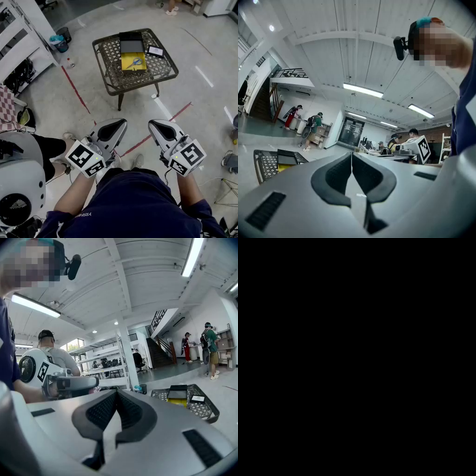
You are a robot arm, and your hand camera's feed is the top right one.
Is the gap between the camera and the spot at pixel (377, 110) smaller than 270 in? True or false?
True.
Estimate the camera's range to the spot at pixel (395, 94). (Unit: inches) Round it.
88 in.
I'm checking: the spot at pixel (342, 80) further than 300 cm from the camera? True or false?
False.
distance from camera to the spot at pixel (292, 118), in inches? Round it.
116 in.
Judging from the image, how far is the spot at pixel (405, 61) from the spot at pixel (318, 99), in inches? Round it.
174 in.
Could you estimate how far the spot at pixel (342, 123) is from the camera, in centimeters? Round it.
563 cm.
